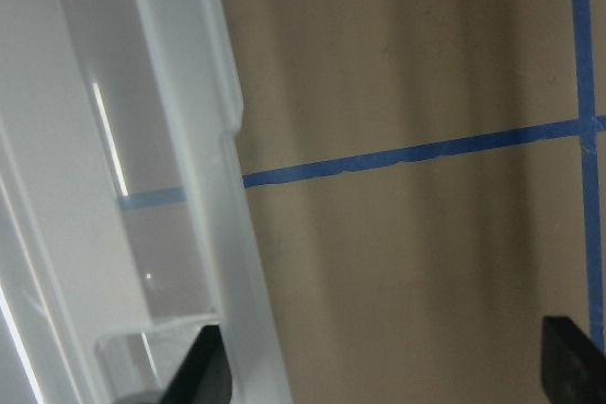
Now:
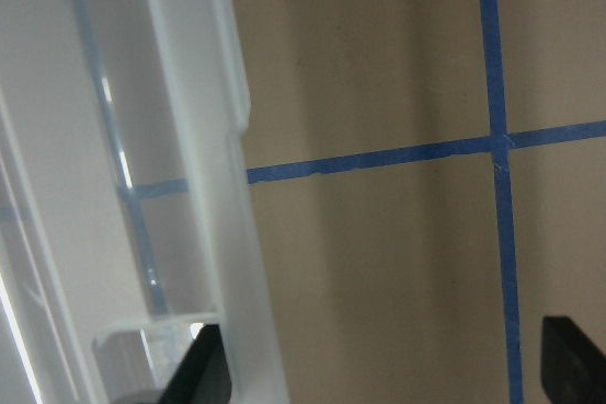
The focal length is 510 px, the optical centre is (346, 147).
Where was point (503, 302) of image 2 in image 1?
[588, 288]
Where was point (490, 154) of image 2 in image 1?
[578, 138]
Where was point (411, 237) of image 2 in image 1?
[496, 224]
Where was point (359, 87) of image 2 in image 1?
[447, 72]
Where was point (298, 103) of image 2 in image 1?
[385, 90]
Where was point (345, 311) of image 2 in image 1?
[428, 302]
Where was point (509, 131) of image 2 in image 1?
[597, 114]
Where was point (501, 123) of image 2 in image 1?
[589, 105]
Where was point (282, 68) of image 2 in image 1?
[369, 55]
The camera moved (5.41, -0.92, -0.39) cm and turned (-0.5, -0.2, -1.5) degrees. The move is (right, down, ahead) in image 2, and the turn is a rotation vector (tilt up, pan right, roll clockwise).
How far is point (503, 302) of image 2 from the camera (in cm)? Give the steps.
Same point in image 1: (588, 288)
Lens distortion: small
Corrected for the turn = (588, 288) rotated by (0.5, 0.2, 1.5) degrees = (586, 290)
Disparity in x = 586 − 503 = 83 px
Pixels from centre = 586 − 346 = 240 px
Depth = (focal length × move right − pixels from centre × move ahead) ÷ disparity = (510 × 5.41 − 240 × (-0.39)) ÷ 83 = (2759.1 − (-93.6)) ÷ 83 = 2852.7 ÷ 83 = 34.4 cm
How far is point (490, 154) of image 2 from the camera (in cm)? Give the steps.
Same point in image 1: (578, 138)
Lens distortion: small
Corrected for the turn = (578, 138) rotated by (0.5, 0.2, 1.5) degrees = (580, 140)
Disparity in x = 580 − 490 = 90 px
Pixels from centre = 580 − 346 = 234 px
Depth = (focal length × move right − pixels from centre × move ahead) ÷ disparity = (510 × 5.41 − 234 × (-0.39)) ÷ 90 = (2759.1 − (-91.26)) ÷ 90 = 2850.36 ÷ 90 = 31.7 cm
